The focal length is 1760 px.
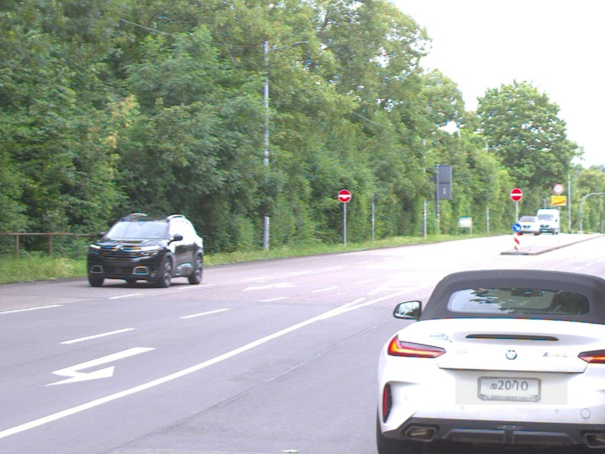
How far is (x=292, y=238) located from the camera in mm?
71659

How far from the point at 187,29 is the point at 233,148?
656 cm

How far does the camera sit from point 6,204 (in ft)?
142

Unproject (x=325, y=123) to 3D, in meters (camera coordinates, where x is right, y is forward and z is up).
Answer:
(0.96, 73.62, 4.30)

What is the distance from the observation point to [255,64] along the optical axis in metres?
65.7

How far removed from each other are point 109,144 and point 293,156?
18666mm

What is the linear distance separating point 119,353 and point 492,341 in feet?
37.2

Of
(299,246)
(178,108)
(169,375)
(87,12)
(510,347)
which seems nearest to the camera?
(510,347)

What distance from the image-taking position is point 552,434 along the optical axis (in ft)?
34.6

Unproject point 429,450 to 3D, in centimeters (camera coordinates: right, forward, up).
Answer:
(78, 1081, -137)

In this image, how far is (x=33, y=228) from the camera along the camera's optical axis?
4559 centimetres

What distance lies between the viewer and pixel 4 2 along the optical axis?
35.7 metres

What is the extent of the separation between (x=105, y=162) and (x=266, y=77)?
425 inches

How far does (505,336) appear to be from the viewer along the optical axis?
35.5 ft

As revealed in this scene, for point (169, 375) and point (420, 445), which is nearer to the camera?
point (420, 445)

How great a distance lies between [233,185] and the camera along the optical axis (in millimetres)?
56809

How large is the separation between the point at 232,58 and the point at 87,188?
60.0ft

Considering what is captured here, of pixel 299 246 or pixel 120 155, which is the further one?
pixel 299 246

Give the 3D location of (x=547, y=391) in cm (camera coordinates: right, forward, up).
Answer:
(149, 1068, -99)

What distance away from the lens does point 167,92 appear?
57150mm

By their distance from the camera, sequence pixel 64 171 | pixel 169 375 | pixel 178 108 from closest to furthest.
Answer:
pixel 169 375 → pixel 64 171 → pixel 178 108

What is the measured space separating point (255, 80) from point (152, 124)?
12192mm

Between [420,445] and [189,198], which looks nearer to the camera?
[420,445]
